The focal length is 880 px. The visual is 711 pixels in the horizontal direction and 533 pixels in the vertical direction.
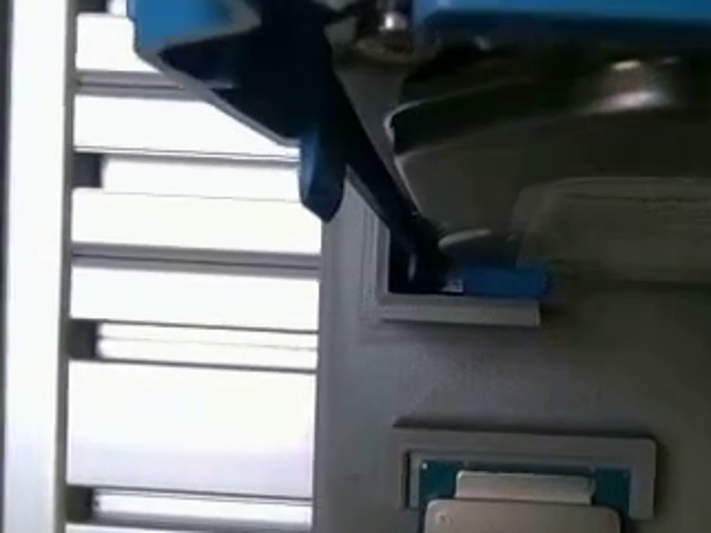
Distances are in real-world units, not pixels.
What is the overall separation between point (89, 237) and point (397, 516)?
9.6cm

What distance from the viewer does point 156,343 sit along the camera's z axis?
8.29 inches

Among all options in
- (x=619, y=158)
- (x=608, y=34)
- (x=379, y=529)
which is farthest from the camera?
(x=379, y=529)

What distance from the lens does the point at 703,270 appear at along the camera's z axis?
5.97 inches

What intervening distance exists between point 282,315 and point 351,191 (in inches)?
1.29

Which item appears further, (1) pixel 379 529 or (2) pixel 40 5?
(2) pixel 40 5

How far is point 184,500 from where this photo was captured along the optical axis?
207 millimetres

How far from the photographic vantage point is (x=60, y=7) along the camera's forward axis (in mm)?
216

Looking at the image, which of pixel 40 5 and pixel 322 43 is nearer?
pixel 322 43

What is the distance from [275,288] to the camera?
20.5 cm

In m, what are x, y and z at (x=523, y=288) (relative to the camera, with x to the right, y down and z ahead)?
(0.035, 0.005, 0.178)

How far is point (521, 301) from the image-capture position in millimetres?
163

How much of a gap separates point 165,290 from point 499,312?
8.5 centimetres

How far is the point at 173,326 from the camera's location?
0.687 feet

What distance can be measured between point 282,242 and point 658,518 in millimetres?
106

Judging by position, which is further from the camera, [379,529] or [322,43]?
[379,529]

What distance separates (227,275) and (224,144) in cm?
3.0

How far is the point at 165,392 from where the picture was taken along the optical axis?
0.683ft

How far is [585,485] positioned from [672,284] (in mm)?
48

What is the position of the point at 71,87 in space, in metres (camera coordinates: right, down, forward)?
(-0.064, -0.041, 0.215)

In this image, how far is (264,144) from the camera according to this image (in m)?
0.207

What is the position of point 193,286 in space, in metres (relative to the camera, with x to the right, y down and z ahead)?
(-0.037, 0.005, 0.209)

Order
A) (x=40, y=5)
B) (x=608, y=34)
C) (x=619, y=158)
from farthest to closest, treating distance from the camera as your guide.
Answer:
1. (x=40, y=5)
2. (x=619, y=158)
3. (x=608, y=34)
